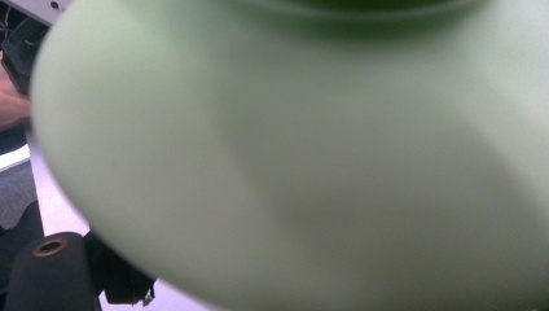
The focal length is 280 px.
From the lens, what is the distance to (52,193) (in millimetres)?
267

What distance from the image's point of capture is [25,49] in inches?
8.50

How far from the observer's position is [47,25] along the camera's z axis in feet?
0.687

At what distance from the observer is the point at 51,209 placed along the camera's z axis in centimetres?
25.8

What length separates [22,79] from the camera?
0.227m

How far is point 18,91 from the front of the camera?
0.758 feet

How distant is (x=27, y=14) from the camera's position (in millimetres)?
204

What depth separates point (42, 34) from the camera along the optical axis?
21.4cm

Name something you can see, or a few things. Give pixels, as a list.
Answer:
- green bottle [310,161]
